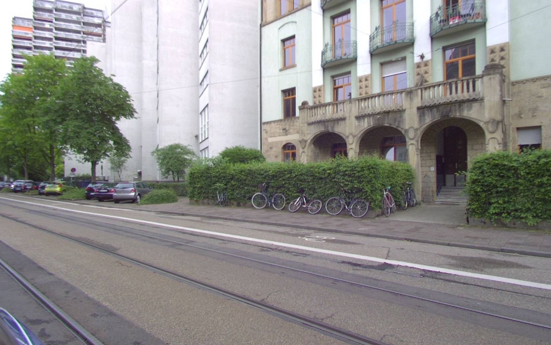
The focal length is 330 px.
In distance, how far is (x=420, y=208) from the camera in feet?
44.4

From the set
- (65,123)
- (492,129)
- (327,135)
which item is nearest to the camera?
(492,129)

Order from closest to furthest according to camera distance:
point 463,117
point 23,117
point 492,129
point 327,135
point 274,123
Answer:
point 492,129
point 463,117
point 327,135
point 274,123
point 23,117

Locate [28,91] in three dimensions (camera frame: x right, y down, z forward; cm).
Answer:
(-2691, -862, 3629)

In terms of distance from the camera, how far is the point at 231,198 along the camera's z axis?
16.6 meters

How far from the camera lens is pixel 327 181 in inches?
500

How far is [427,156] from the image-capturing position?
50.4 ft

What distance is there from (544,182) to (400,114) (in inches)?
285

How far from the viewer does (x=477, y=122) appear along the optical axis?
14.0 meters

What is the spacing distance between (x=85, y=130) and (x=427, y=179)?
2666cm

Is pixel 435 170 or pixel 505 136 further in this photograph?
pixel 435 170

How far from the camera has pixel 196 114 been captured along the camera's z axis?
34973mm

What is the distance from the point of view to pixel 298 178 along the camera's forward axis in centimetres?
1370

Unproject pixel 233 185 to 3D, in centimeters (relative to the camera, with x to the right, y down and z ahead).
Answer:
(-214, 65, 1663)

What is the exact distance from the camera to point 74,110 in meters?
28.6

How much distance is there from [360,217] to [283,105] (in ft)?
43.0

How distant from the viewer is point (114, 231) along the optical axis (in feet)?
31.2

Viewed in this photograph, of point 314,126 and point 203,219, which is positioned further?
point 314,126

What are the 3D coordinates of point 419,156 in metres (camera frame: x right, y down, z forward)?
(6.37, -0.69, 14.28)

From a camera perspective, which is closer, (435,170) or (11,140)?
(435,170)

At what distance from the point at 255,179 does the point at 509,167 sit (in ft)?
32.7

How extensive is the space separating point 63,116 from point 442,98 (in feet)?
100

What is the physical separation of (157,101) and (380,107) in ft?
100
